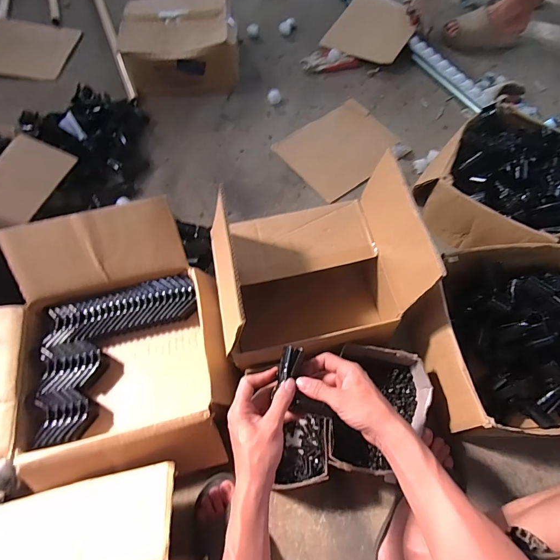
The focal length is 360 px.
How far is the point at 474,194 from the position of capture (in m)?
0.747

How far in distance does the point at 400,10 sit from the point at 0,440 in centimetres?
150.0

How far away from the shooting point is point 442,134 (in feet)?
3.239

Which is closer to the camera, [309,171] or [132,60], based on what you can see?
[309,171]

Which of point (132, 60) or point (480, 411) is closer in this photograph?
point (480, 411)

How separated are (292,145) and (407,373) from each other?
0.690 metres

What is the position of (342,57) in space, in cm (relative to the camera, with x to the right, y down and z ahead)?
(20.1, -70.4, 116.0)

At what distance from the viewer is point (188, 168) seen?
1.021 metres

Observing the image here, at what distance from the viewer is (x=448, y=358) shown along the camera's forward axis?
0.605 metres

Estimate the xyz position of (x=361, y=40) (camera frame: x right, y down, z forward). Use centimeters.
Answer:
(26.3, -76.1, 116.0)

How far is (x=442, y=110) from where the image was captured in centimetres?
103.8

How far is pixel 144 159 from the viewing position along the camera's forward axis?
1.035 meters

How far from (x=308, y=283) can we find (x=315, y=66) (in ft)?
2.526

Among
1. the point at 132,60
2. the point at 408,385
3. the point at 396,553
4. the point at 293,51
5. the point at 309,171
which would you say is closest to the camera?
the point at 396,553

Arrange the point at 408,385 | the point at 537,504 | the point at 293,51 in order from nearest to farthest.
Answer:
the point at 537,504
the point at 408,385
the point at 293,51

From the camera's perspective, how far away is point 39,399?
63.6 centimetres

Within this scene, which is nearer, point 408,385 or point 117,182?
point 408,385

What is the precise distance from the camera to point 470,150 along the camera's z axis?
788 millimetres

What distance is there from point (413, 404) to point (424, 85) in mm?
946

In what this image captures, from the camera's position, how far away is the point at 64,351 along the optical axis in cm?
68.0

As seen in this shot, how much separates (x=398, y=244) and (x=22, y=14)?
5.429 ft

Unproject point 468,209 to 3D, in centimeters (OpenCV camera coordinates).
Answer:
(40.4, -15.0, 75.3)

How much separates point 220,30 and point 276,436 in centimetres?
113.6
